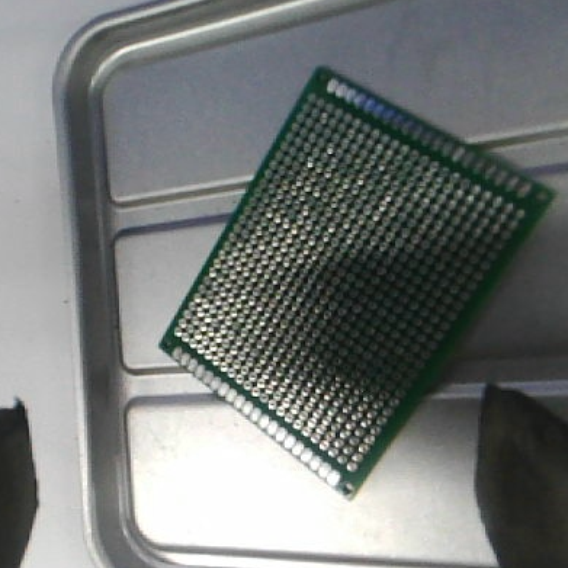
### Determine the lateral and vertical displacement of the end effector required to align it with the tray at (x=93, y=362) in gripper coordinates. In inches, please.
Left 1.7 in; down 0.9 in.

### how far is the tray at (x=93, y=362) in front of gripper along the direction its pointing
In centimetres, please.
Approximately 7.1 cm.

